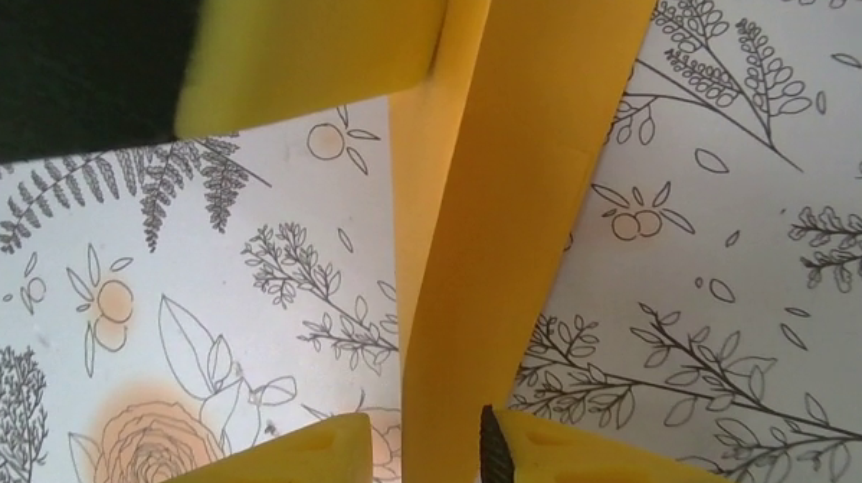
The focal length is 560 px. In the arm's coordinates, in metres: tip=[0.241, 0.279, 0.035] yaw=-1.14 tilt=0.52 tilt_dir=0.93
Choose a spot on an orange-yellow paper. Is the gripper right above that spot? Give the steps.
Orange-yellow paper: at (497, 143)
Spot straight below the gripper: (453, 402)
Error right in the image: about 0.011 m
Error up in the image: about 0.050 m
Image right, in the arm's axes = (cos(yaw), sin(yaw)) = (cos(-1.14), sin(-1.14)) = (0.418, -0.909)
Image up, in the arm's axes = (-sin(yaw), cos(yaw)) = (0.909, 0.418)
Move = error right * image right + error up * image up = 0.011 * (0.418, -0.909) + 0.050 * (0.909, 0.418) = (0.050, 0.011) m
New position = tip + move = (0.241, 0.279) + (0.050, 0.011) = (0.291, 0.290) m
Length of the move = sqrt(0.050^2 + 0.011^2) = 0.051 m
Lined up (within 0.02 m)? 0.051 >= 0.02, so no
